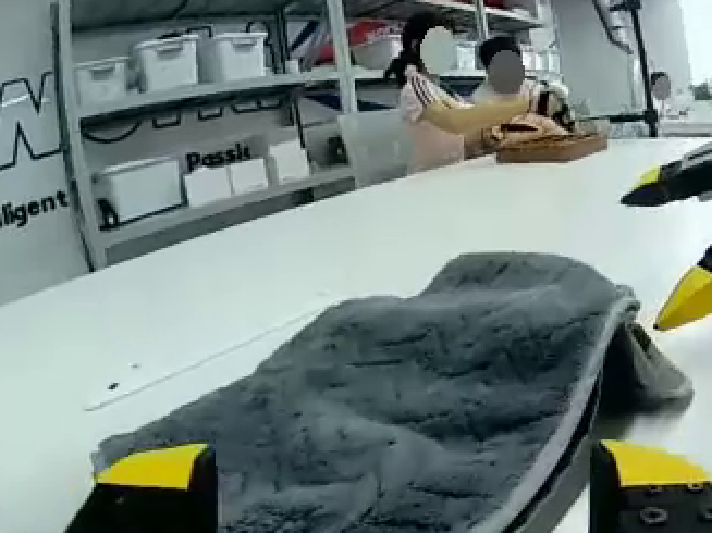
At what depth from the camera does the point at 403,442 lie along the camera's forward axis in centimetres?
18.2

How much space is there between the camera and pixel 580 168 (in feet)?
3.321

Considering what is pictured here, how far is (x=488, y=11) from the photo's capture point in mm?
3466

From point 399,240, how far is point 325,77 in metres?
2.065

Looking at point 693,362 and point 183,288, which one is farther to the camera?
point 183,288

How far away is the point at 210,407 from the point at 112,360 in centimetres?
22.9

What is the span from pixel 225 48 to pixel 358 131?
880mm

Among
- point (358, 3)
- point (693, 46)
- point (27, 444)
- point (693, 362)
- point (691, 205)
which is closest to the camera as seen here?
point (693, 362)

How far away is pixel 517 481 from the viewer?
152mm

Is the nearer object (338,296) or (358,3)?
(338,296)

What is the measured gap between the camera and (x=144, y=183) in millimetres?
2076

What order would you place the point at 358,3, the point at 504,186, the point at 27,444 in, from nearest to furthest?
the point at 27,444, the point at 504,186, the point at 358,3

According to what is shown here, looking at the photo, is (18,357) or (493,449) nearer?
(493,449)

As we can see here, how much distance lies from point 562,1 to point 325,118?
14.781 feet

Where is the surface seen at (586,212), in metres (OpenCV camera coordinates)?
(0.334, -0.078, 0.607)

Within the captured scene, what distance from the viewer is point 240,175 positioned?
244.3cm

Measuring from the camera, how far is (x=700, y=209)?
511 millimetres

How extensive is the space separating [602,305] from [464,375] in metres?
0.076

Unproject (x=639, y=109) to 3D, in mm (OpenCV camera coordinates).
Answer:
(1293, -720, 1743)

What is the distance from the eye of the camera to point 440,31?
1658 millimetres

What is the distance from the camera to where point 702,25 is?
12.572 ft

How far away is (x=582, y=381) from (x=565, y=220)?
46.2cm

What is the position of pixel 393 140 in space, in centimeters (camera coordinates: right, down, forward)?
(14.2, -49.9, 177.3)
